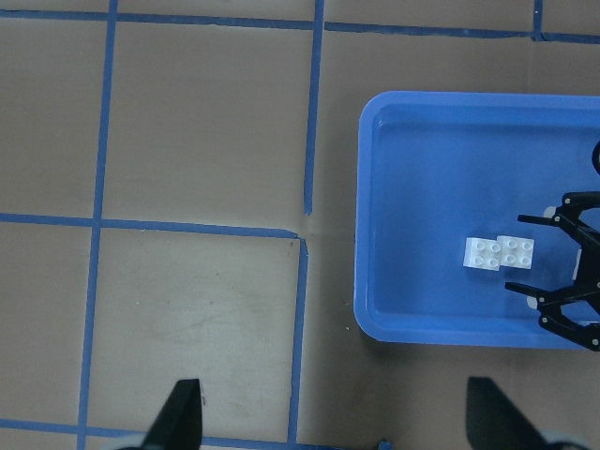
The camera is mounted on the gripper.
what is distance between the tray seen at [422, 188] and point [352, 74]
Roughly is fine.
Answer: Around 6 in
I'd like the distance from the camera to point [299, 367]. Roughly is fine.
Answer: Around 19 in
What's the depth to point [209, 156]? Roughly is fine.
Answer: Around 20 in
Find the distance between the tray seen at [422, 188] and the camera. Roughly is fine.
Answer: Around 19 in
What depth would a depth sensor at the camera report for point [537, 142]? Roughly is fine.
Answer: Around 19 in
From where this photo was taken, how far away is point [352, 74]? Roughly is fine.
Answer: Around 20 in
